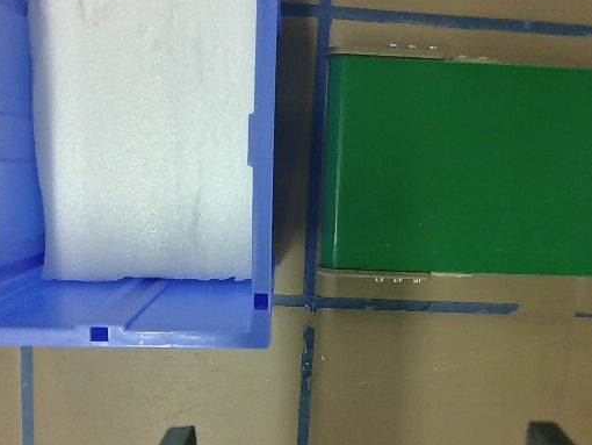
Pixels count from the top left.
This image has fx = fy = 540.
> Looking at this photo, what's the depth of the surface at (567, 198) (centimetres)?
38.5 cm
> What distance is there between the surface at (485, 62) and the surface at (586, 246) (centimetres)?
15.4 cm
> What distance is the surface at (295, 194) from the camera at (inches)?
17.9 in
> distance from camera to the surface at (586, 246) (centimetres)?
38.8 cm
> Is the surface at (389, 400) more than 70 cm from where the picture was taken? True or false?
false
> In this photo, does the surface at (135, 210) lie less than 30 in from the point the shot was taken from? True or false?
true
